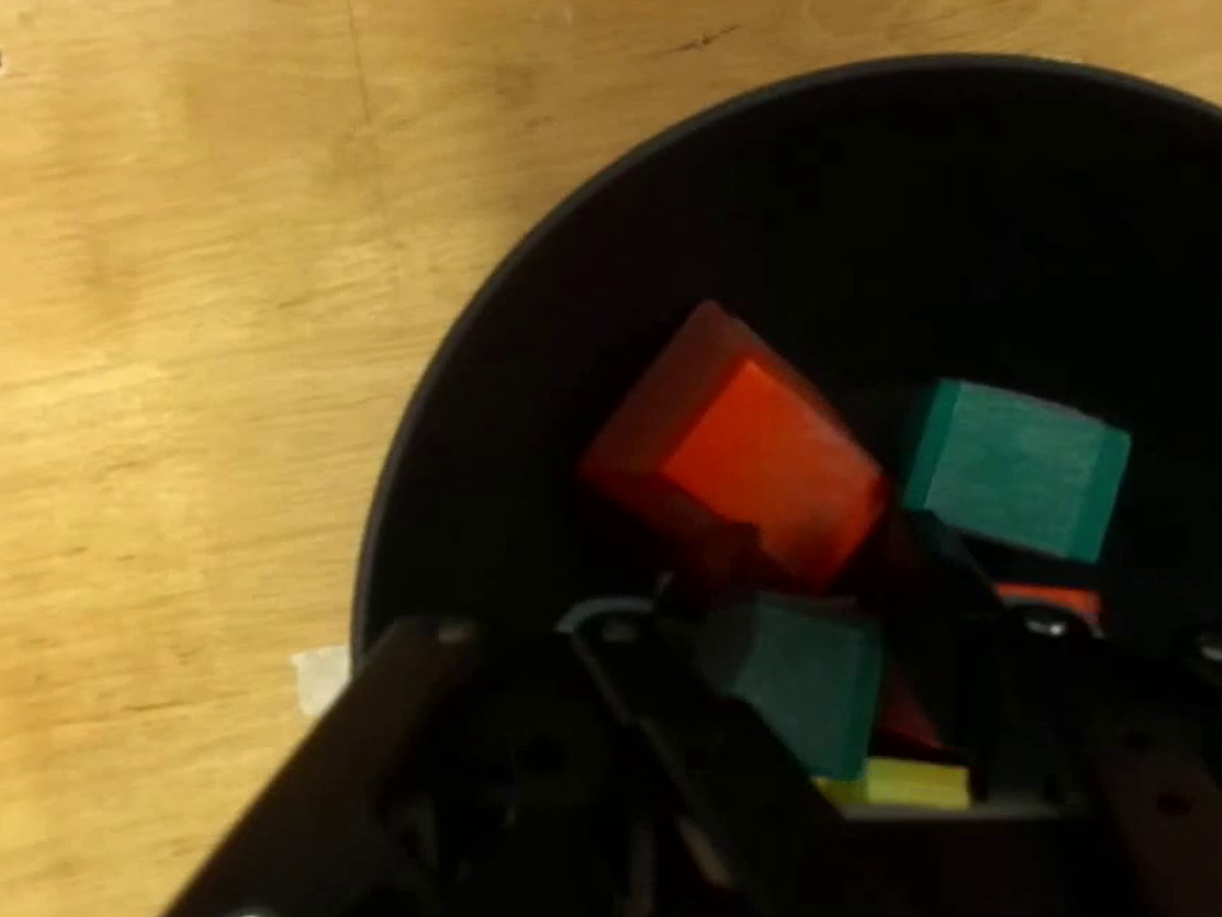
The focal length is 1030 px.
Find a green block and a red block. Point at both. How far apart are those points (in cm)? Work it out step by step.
Green block: pixel (1016, 470), depth ≈ 17.6 cm
Red block: pixel (725, 449), depth ≈ 15.9 cm
Offset in the image plane ≈ 5.1 cm
Depth offset = 17.6 - 15.9 = 1.7 cm
Distance = √(offset in the image plane² + depth offset²) = √(5.1² + 1.7²) = 5.4 cm
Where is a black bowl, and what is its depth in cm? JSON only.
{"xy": [1005, 220], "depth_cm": 17.0}
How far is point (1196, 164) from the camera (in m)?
0.149
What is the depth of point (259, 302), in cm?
21.5
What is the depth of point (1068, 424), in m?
0.176
